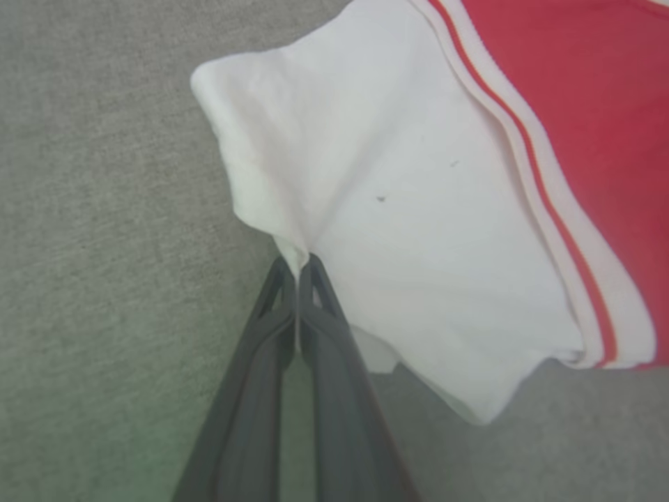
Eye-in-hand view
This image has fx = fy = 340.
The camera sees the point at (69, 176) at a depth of 102 mm.
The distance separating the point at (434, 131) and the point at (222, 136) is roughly 75 mm.
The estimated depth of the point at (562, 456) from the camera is 106 mm.
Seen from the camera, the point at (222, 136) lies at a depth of 106 mm.
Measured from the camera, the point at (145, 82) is 112 mm away.
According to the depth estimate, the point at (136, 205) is 102 mm from the camera.
